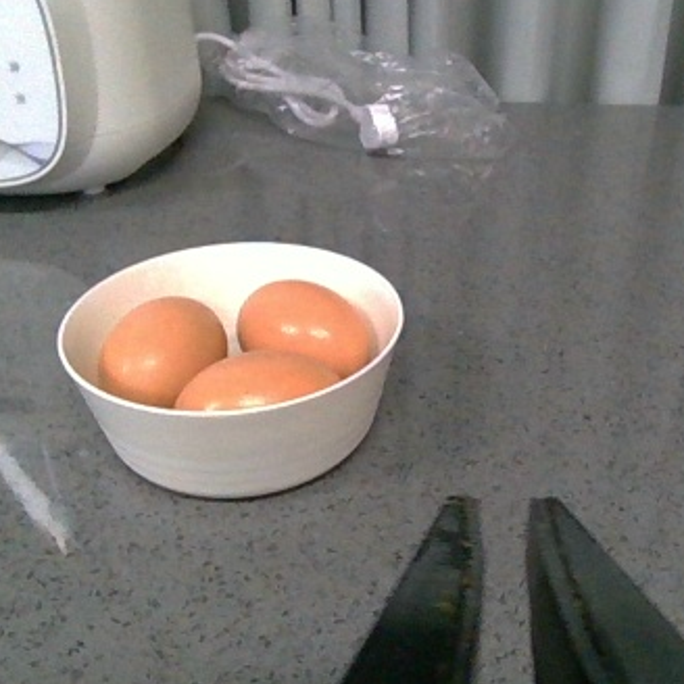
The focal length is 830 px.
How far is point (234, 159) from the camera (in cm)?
58.2
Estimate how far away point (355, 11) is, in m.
0.68
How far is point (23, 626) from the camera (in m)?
0.23
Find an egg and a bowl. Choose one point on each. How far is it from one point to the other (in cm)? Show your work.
Egg: pixel (301, 318), depth ≈ 30.6 cm
Bowl: pixel (263, 449), depth ≈ 25.9 cm
Gap in the image plane ≈ 4.2 cm
Depth gap = 30.6 − 25.9 = 4.7 cm
Distance = √(gap in the image plane² + depth gap²) = √(4.2² + 4.7²) = 6.3 cm
